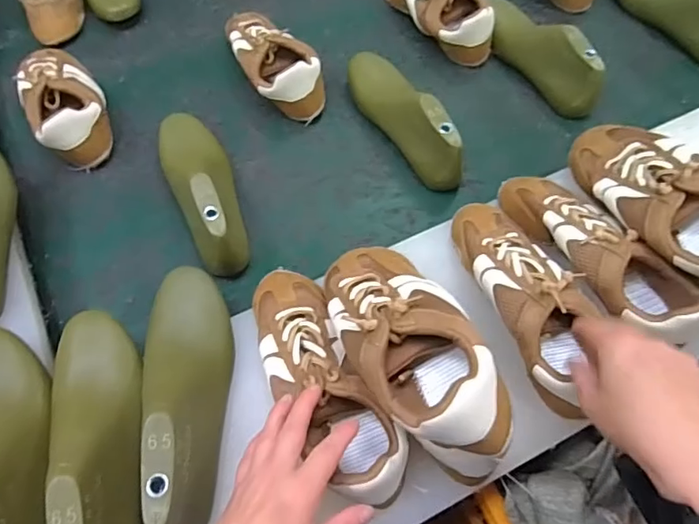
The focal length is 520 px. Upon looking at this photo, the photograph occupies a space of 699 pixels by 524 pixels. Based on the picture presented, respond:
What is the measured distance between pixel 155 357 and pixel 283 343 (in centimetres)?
11.3

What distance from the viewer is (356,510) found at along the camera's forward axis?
1.182ft

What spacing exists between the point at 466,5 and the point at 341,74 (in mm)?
211

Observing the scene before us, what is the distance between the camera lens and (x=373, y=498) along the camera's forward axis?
15.10 inches

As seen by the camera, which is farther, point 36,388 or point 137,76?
point 137,76

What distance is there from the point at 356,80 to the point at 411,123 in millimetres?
131

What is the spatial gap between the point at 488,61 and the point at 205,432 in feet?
2.17

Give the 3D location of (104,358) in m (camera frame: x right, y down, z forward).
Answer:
(-0.222, 0.088, 0.455)

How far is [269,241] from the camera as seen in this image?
0.61m

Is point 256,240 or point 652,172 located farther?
point 256,240

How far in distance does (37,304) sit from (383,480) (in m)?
0.41

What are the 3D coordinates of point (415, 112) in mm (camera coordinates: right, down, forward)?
(78, -179, 628)

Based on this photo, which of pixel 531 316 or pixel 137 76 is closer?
pixel 531 316

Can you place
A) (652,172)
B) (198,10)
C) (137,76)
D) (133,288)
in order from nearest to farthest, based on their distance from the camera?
(652,172) < (133,288) < (137,76) < (198,10)

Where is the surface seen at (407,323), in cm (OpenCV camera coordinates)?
(4.3, 4.6, 39.5)

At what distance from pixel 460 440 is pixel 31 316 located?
43.9 centimetres

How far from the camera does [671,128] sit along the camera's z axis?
68.2 cm

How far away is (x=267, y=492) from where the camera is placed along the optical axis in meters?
0.34

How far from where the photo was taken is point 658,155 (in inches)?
20.79

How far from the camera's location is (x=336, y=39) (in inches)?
31.54

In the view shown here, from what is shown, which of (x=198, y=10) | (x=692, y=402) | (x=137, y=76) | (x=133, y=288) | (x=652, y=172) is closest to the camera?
(x=692, y=402)

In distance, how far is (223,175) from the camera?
2.004 feet

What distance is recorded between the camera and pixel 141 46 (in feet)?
2.54
